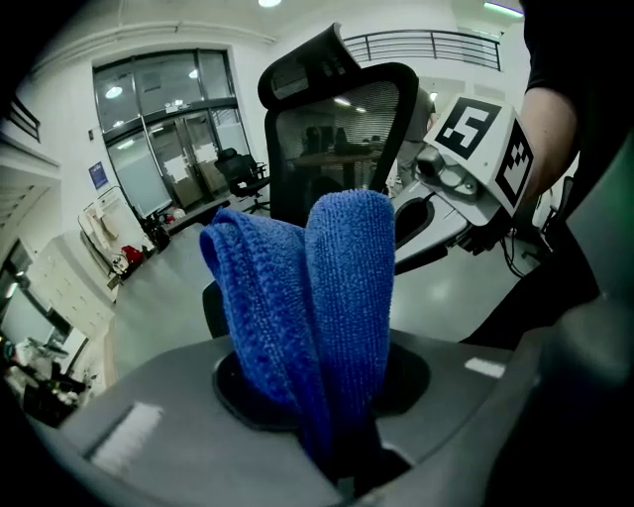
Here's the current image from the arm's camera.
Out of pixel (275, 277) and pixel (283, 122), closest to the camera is pixel (275, 277).
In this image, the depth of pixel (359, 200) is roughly 96 millimetres.
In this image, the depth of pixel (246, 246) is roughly 95 millimetres.
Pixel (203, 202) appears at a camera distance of 3301 millimetres.
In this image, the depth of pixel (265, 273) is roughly 94 millimetres.
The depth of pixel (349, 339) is 94 millimetres.
